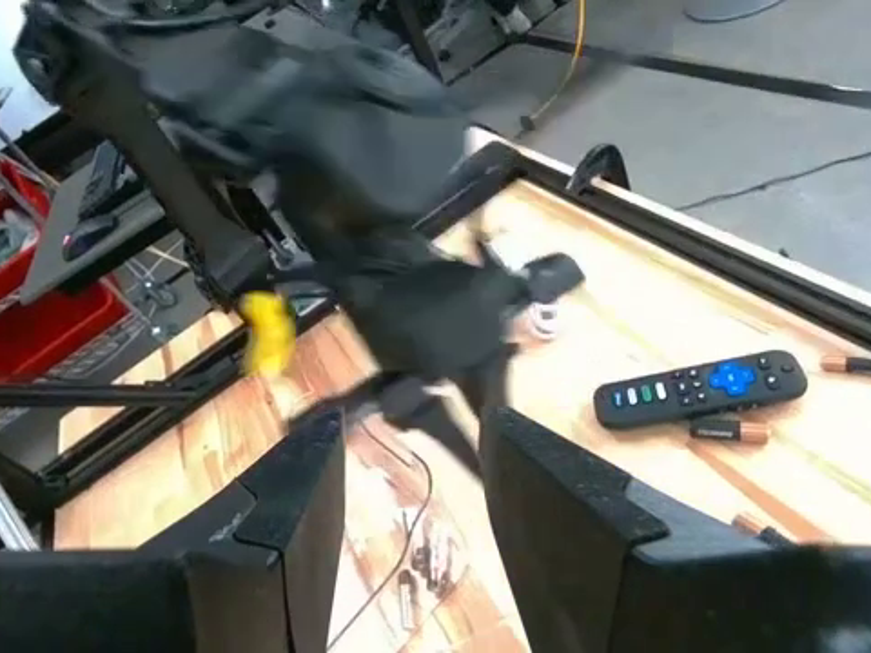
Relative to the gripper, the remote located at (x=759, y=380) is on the right.
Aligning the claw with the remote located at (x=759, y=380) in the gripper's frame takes 0.27 m right and 0.13 m down.
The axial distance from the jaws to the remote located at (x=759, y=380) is 0.28 m.
